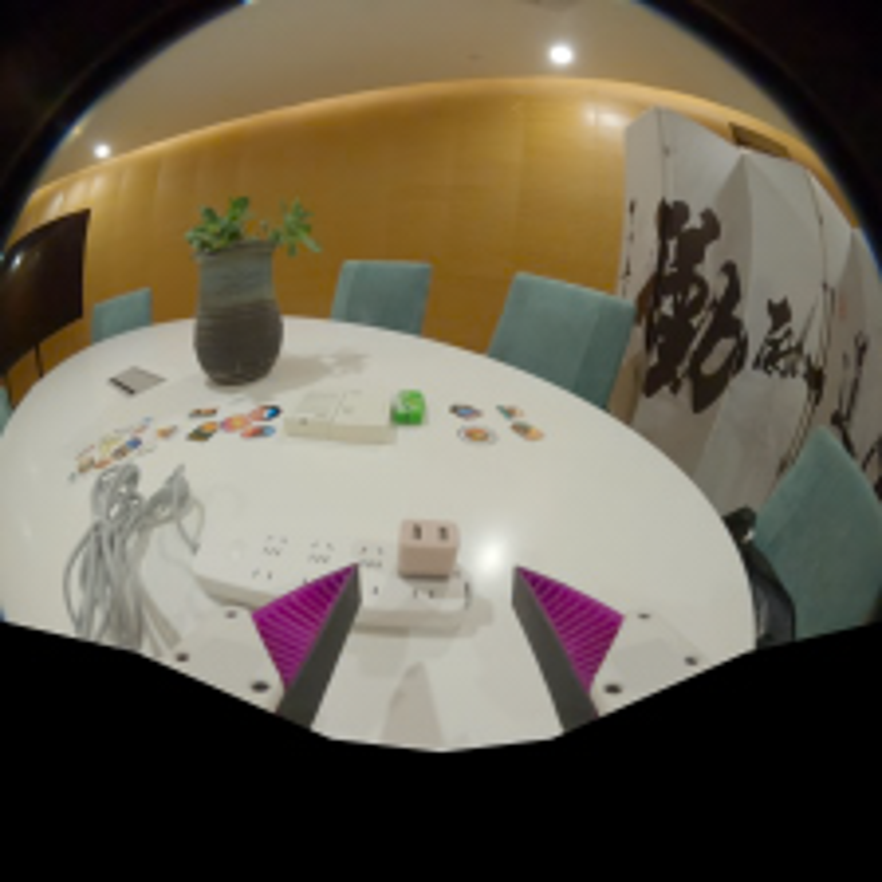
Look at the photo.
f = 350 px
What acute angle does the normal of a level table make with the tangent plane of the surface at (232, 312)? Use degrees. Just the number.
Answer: 13
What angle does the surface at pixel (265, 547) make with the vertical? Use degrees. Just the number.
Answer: 88
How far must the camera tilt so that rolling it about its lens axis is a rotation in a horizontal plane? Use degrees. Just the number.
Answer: 60
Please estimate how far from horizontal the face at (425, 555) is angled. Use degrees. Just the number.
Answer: 86
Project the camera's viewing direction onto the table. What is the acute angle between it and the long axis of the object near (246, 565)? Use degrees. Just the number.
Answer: 86
